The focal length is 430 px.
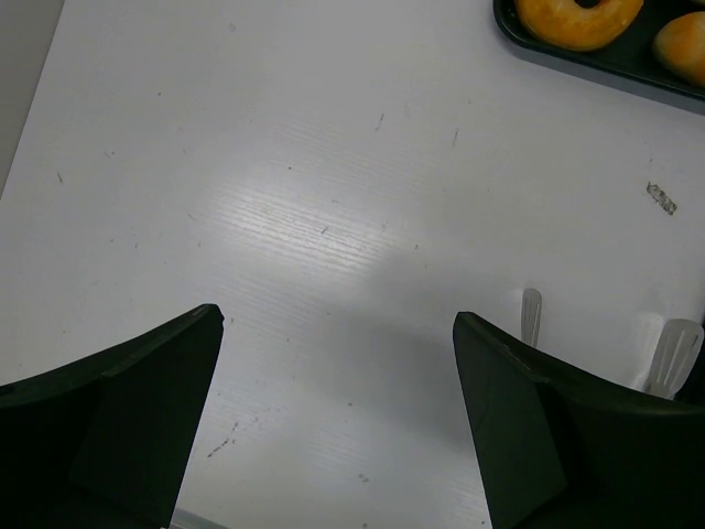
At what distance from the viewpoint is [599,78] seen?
13.80 inches

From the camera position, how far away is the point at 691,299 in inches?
13.63

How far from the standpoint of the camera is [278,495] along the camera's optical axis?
1.208 feet

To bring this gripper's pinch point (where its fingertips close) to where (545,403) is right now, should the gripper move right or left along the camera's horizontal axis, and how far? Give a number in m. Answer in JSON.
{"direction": "right", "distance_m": 0.043}

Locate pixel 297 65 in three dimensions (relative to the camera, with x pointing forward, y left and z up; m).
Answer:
(0.367, 0.047, 0.173)

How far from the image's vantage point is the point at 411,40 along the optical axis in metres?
0.361

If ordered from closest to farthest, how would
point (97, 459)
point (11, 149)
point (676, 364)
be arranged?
point (97, 459), point (676, 364), point (11, 149)

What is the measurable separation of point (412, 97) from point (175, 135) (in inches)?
8.11

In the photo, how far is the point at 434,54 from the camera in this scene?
0.360 meters

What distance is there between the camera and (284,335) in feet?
1.205

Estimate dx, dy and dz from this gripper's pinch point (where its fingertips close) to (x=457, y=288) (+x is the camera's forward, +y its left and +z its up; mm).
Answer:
(209, -93, 0)

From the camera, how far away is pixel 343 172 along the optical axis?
365mm

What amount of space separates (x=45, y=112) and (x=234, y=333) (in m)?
0.260

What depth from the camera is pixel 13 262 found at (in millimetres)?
384

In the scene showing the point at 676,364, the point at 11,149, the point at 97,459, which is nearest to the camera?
the point at 97,459

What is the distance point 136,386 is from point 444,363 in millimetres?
299

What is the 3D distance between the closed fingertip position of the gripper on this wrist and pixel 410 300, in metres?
0.218

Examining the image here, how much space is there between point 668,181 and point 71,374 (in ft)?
1.372

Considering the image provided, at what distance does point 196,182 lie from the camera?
372 mm

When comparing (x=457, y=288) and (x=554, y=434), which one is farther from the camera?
(x=457, y=288)

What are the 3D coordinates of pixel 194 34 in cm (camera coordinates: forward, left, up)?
(37.3, 13.8, 20.4)

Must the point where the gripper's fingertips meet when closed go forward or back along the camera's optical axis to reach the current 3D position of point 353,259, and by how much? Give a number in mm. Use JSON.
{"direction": "forward", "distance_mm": 214}

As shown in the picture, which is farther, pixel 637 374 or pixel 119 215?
pixel 119 215

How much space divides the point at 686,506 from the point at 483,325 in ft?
0.247

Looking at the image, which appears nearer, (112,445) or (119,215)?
(112,445)

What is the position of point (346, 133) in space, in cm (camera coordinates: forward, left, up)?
(36.4, 0.5, 11.3)
